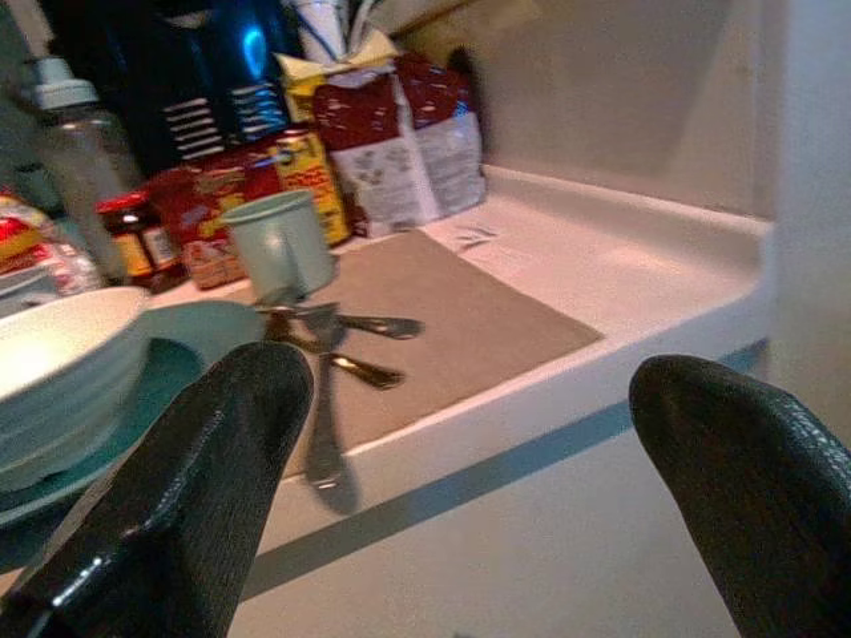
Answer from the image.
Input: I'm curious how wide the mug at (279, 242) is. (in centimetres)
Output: It measures about 7 cm.
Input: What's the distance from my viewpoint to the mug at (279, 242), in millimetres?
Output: It's 445 mm away.
